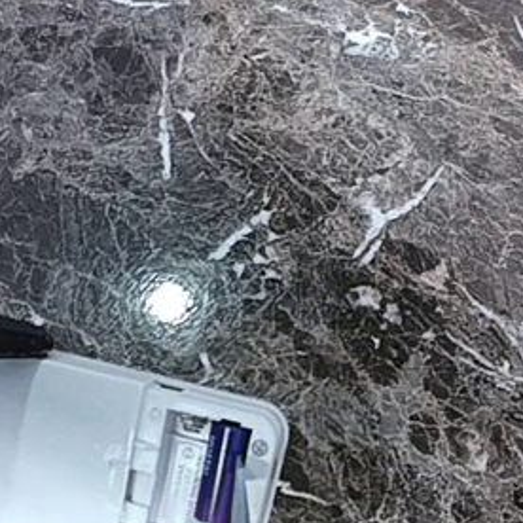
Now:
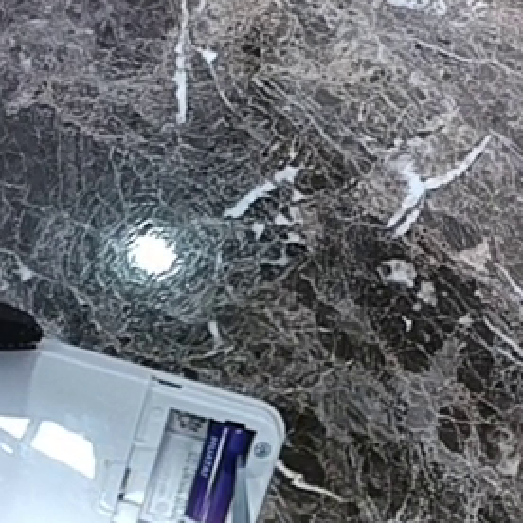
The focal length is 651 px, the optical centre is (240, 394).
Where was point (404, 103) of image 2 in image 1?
[363, 144]
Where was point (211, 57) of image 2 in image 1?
[190, 117]
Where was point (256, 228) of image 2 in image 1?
[237, 267]
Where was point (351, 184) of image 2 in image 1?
[319, 222]
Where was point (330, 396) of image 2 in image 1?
[310, 412]
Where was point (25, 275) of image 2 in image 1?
[37, 322]
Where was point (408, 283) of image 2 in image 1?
[374, 306]
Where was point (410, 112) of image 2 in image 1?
[369, 152]
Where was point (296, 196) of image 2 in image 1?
[271, 236]
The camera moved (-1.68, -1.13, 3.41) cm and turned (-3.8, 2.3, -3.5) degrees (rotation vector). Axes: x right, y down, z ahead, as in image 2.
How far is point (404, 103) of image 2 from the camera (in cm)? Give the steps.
In image 1: (363, 144)
Lens distortion: too large to triangulate
Depth ≈ 27.7 cm
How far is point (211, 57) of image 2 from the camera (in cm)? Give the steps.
In image 1: (190, 117)
Lens distortion: too large to triangulate
Depth ≈ 29.1 cm
